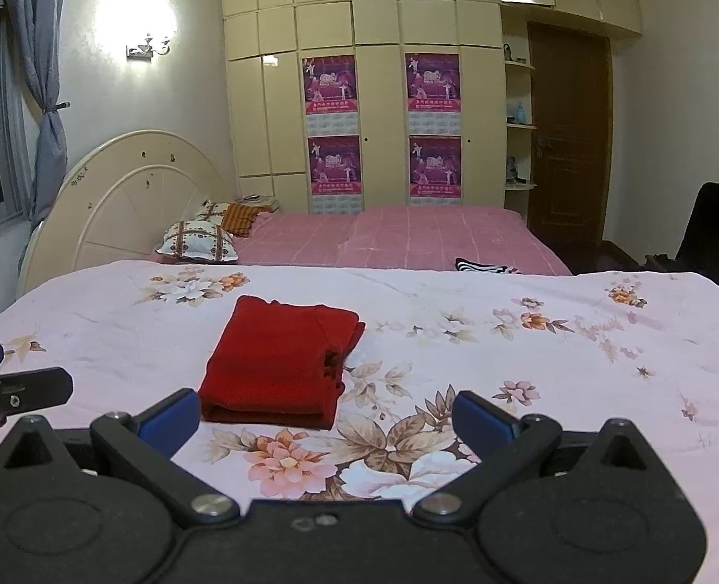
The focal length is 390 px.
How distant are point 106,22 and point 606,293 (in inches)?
89.63

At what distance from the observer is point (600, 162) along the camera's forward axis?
299.2cm

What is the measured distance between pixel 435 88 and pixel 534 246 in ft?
5.105

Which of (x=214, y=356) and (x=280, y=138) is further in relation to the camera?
(x=280, y=138)

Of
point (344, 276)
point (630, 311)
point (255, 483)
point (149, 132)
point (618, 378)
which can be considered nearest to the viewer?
point (255, 483)

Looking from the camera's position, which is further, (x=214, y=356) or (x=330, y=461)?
(x=214, y=356)

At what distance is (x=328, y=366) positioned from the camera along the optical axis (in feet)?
1.543

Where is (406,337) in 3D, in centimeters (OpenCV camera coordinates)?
(7.3, 7.0, 58.9)

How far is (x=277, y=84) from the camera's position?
2.588 metres

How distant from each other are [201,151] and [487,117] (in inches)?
80.84

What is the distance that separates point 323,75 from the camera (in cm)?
253.9

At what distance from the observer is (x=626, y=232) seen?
116.29 inches

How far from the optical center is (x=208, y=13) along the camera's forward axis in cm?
213.2

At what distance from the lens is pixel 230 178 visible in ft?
9.219

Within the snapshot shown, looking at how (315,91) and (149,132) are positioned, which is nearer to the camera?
(149,132)

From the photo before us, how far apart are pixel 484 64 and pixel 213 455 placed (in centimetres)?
294.8

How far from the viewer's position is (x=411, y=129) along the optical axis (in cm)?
267.6

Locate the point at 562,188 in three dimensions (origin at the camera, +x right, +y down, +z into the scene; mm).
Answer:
(1901, -967, 3153)

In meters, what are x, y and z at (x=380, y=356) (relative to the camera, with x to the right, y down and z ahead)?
(0.030, 0.093, 0.548)

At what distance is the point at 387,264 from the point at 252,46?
87.73 inches

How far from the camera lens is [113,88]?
143.6cm

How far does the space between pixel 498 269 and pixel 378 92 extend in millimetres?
1854

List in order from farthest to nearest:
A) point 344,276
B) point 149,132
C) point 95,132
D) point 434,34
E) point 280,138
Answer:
point 280,138 > point 434,34 > point 149,132 > point 95,132 > point 344,276
